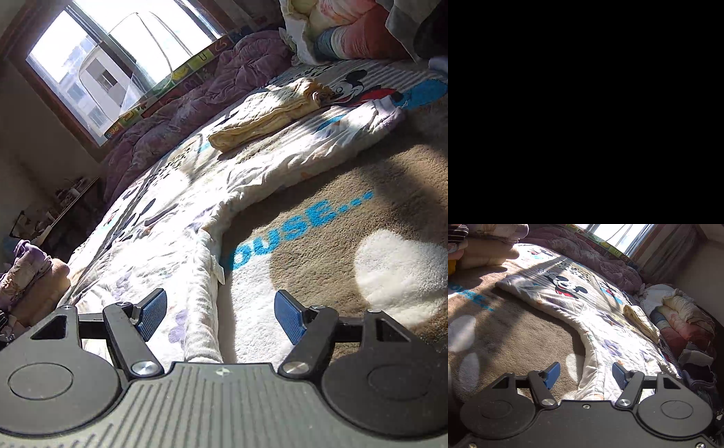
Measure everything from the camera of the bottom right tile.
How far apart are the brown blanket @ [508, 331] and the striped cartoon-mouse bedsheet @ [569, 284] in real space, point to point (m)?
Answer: 0.39 meters
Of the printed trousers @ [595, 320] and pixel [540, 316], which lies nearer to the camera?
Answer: pixel [540, 316]
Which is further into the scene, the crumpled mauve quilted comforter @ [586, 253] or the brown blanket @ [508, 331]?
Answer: the crumpled mauve quilted comforter
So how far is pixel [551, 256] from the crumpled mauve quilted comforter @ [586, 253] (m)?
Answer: 0.66 meters
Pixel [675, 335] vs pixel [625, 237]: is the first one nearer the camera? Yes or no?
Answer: yes
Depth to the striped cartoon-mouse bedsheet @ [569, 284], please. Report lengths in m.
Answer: 0.52 meters
